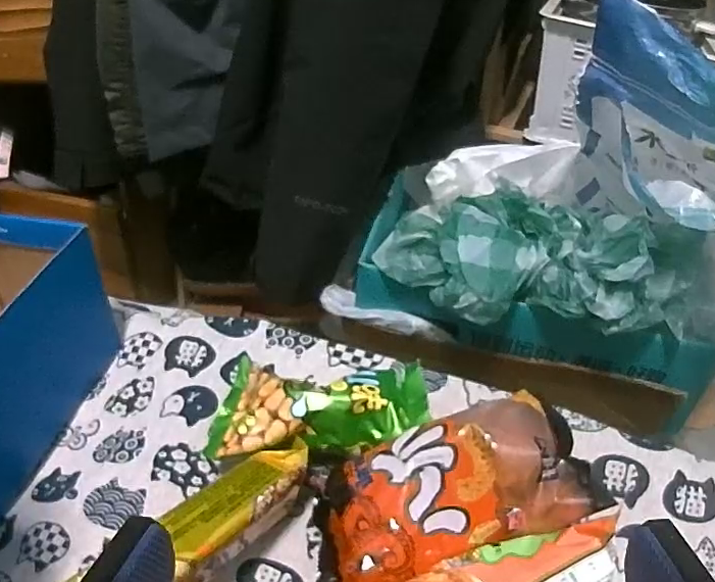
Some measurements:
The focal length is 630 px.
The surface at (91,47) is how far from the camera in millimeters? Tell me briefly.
It's about 661 millimeters away.
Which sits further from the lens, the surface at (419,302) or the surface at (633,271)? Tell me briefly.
That's the surface at (419,302).
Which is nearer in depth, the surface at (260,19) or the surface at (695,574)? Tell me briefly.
That's the surface at (695,574).
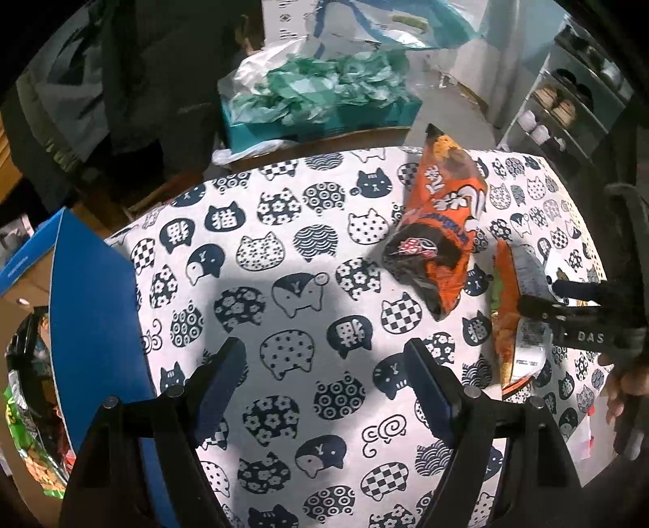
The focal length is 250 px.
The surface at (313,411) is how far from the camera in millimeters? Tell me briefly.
It's about 164 millimeters away.
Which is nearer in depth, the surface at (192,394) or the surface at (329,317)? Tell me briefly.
That's the surface at (192,394).
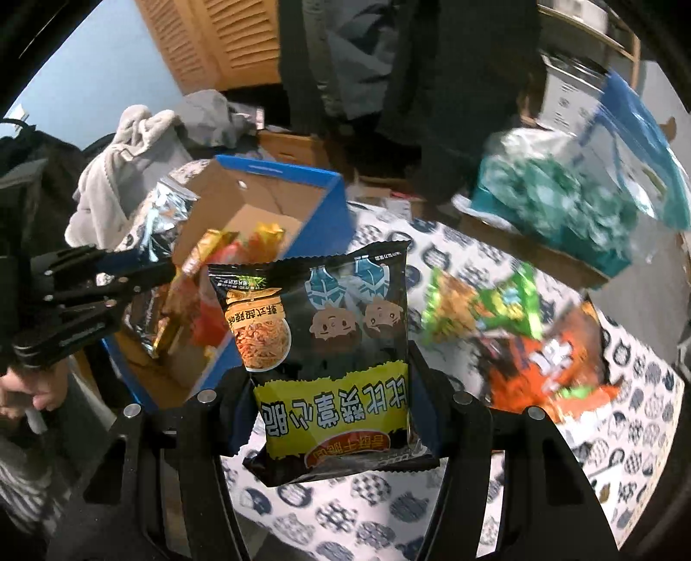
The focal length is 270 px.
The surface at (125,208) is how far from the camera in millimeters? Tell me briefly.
It's about 465 millimeters away.
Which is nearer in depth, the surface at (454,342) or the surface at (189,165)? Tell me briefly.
That's the surface at (454,342).
